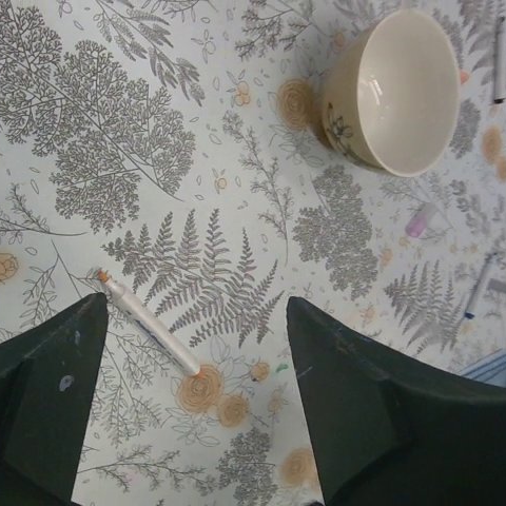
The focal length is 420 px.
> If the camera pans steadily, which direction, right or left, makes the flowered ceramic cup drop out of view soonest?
Left.
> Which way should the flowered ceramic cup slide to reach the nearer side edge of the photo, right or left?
Right.
